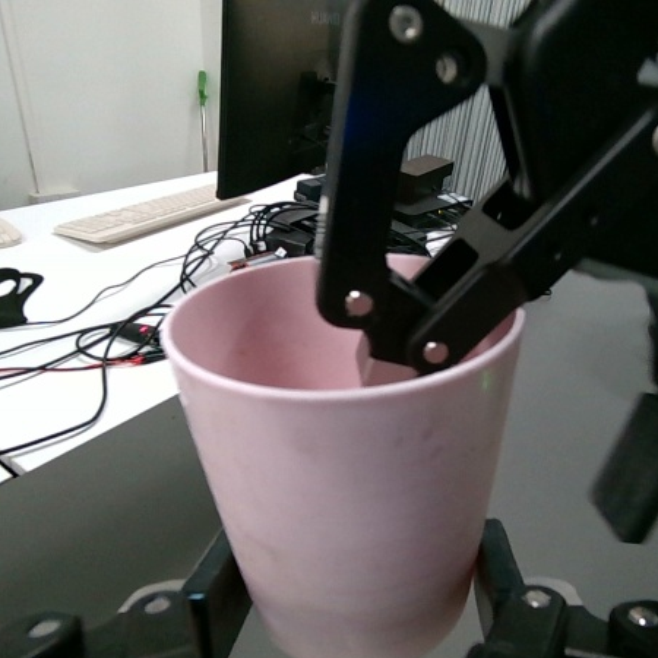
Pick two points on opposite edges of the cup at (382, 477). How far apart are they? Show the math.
Actual size ≈ 5.8 cm
Edges: (194, 438), (488, 499)
Apparent size = √((488 - 194)² + (499 - 438)²) = 300 px
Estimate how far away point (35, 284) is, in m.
0.884
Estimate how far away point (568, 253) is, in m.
0.112
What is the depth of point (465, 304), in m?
0.111
